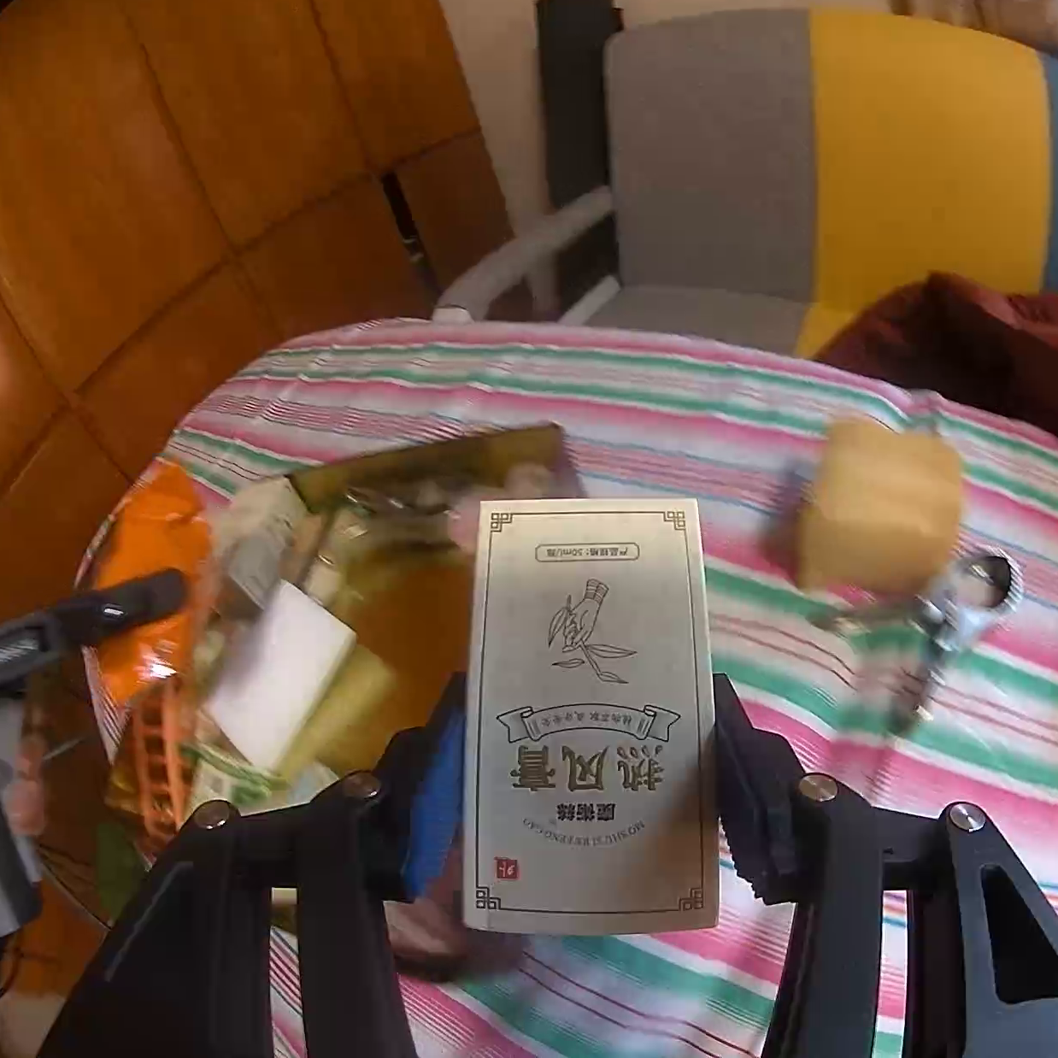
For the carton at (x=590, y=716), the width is 50 millimeters.
